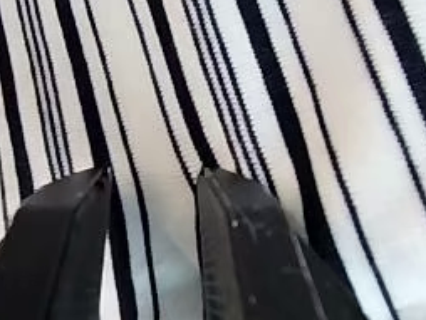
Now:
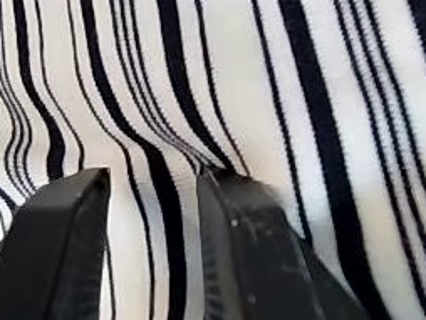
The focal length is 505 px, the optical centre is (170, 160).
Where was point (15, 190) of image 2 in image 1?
hidden
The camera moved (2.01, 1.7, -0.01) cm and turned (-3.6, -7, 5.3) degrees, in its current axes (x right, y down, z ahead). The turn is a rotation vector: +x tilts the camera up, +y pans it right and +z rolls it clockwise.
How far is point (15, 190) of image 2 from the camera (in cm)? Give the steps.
Match in image 1: hidden, so can't triangulate
Estimated depth ≈ 12.6 cm
